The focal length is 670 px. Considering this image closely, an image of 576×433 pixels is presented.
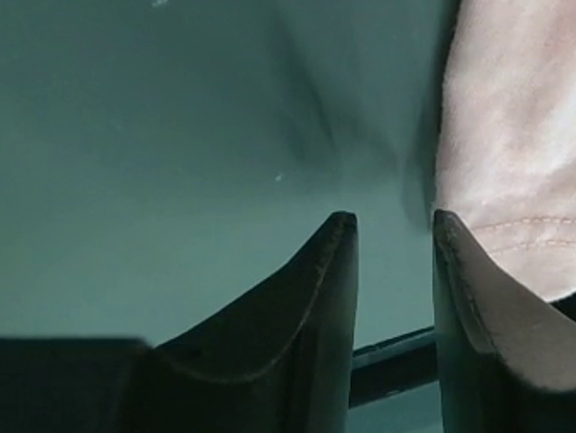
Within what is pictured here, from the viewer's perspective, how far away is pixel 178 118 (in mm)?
133

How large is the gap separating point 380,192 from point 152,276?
5.9 centimetres

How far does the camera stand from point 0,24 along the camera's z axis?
0.112m

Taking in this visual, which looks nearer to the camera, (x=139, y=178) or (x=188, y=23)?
(x=188, y=23)

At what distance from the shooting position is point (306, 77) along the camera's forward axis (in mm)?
130

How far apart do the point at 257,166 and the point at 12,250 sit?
0.056 meters

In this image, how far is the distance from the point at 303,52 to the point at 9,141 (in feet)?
0.187

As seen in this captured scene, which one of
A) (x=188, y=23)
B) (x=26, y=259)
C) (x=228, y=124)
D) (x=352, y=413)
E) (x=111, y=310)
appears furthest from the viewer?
(x=352, y=413)

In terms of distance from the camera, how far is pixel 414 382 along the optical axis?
0.255 meters

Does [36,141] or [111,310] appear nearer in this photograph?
[36,141]

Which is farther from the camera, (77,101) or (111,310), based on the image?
(111,310)

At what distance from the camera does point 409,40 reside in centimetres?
12.6

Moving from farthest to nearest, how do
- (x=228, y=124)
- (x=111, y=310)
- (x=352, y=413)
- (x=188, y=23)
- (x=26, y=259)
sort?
1. (x=352, y=413)
2. (x=111, y=310)
3. (x=26, y=259)
4. (x=228, y=124)
5. (x=188, y=23)

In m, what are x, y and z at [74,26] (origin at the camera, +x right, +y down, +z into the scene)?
(-0.035, -0.032, 0.114)

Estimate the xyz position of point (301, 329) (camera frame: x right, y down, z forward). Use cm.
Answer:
(0.2, 1.4, 8.5)

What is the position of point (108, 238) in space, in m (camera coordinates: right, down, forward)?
(-0.039, 0.004, 0.158)

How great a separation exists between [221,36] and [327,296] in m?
0.051

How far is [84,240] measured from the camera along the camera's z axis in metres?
0.157

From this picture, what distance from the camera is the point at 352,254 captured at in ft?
0.414

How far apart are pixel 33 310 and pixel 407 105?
10.3 cm

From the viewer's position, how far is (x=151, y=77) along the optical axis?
0.409 feet

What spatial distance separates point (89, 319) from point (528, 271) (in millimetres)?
122

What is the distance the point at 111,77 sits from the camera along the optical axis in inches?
4.86
